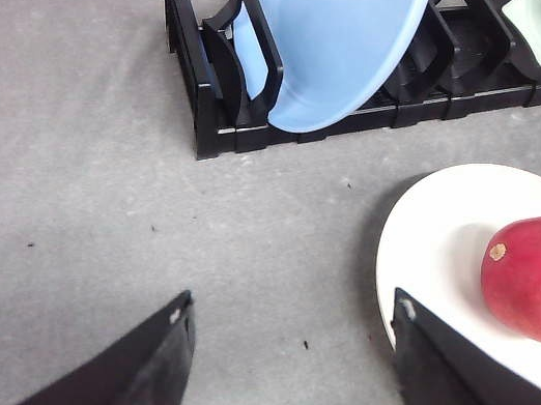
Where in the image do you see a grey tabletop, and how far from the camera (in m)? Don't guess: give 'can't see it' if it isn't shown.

(75,203), 0.321 m

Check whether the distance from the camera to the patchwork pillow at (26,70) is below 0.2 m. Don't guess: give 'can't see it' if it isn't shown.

can't see it

